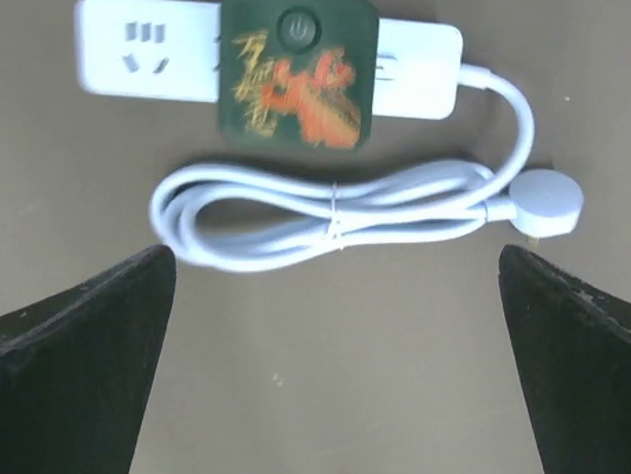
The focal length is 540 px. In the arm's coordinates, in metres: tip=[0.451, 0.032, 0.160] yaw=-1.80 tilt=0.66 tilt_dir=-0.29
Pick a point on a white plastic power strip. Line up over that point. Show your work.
White plastic power strip: at (143, 47)
Going straight down, the gripper lands at: (327, 164)
Offset right in the image ≈ -0.083 m
Offset up in the image ≈ 0.058 m
Image right, in the arm's axes = (cos(yaw), sin(yaw)) = (cos(-1.80), sin(-1.80)) = (-0.227, -0.974)
Image up, in the arm's axes = (-sin(yaw), cos(yaw)) = (0.974, -0.227)
Move = offset right × image right + offset up × image up = -0.083 × (-0.227, -0.974) + 0.058 × (0.974, -0.227) = (0.075, 0.068) m
New position = tip + move = (0.451, 0.032) + (0.075, 0.068) = (0.526, 0.100) m
Length of the move = √(0.075² + 0.068²) = 0.101 m
Lined up already (within 0.02 m)? 0.101 ≥ 0.02, so no
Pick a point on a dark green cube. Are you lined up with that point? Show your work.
Dark green cube: at (296, 50)
Going straight down, the gripper lands at: (327, 164)
Offset right in the image ≈ -0.013 m
Offset up in the image ≈ 0.056 m
Image right, in the arm's axes = (cos(yaw), sin(yaw)) = (cos(-1.80), sin(-1.80)) = (-0.227, -0.974)
Image up, in the arm's axes = (-sin(yaw), cos(yaw)) = (0.974, -0.227)
Move = offset right × image right + offset up × image up = -0.013 × (-0.227, -0.974) + 0.056 × (0.974, -0.227) = (0.057, 0.000) m
New position = tip + move = (0.451, 0.032) + (0.057, 0.000) = (0.508, 0.032) m
Length of the move = √(0.057² + 0.000²) = 0.057 m
Lined up (within 0.02 m)? 0.057 ≥ 0.02, so no
